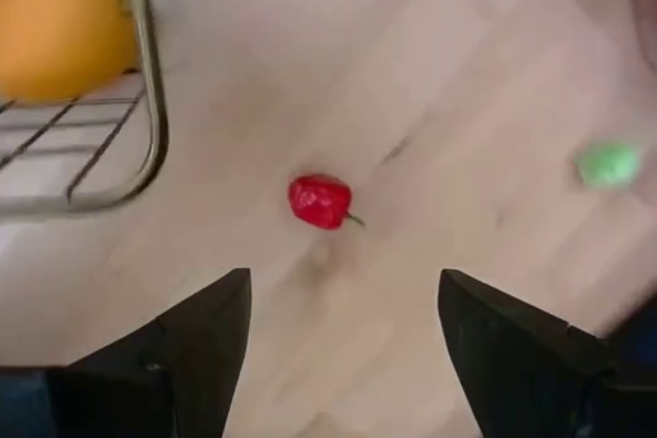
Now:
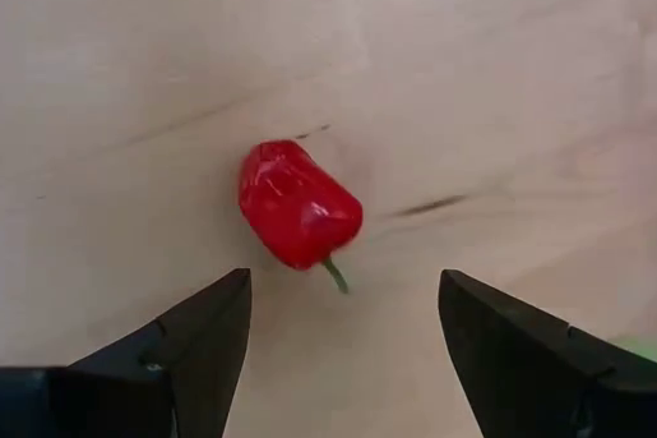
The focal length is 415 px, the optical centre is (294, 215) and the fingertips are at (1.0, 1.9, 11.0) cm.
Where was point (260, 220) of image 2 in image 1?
[301, 213]
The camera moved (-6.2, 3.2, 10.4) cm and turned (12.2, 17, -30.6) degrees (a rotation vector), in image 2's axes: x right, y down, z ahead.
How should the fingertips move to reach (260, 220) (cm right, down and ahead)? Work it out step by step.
In image 1: (301, 213)
Lens distortion: small
Without the rotation = (301, 213) rotated by (-12.2, -17, 30.6) degrees = (155, 271)
Parallax in x = 155 - 260 = -105 px
Pixels from centre = 155 - 294 = -139 px
Depth = (focal length * move right - pixels from centre * move ahead) / parallax = (415 * (-6.2) - (-139) * 10.4) / (-105) = (-2573 - (-1445.6)) / (-105) = -1127.4 / (-105) = 10.7 cm
Right of the camera = (x - centre x) * depth / focal length = (260 - 294) * 10.7 / 415 = -0.9 cm
Down from the camera = (y - centre y) * depth / focal length = (220 - 215) * 10.7 / 415 = 0.1 cm
Offset = (right, down, depth) - fingertips = (-0.9, 0.1, 10.7) - (1.0, 1.9, 11.0) = (-1.9, -1.8, -0.3) cm
Would closing now pinch that exact spot? maybe
